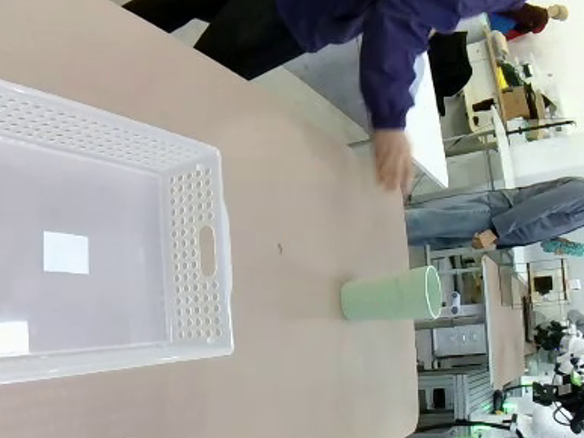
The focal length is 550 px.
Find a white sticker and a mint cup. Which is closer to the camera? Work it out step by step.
White sticker: at (65, 251), depth: about 46.4 cm
Mint cup: at (411, 293), depth: about 85.2 cm
Depths: 46.4 < 85.2
Closer to the camera: white sticker
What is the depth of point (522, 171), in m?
3.649
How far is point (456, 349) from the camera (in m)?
3.076
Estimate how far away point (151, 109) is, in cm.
56.9
